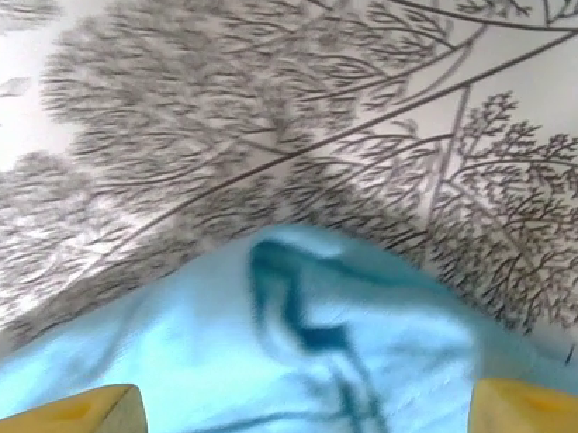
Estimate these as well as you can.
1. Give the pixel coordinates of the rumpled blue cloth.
[311, 395]
